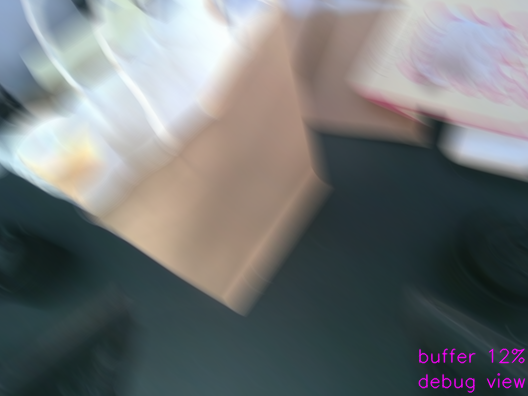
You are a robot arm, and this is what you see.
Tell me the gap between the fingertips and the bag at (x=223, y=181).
175 millimeters
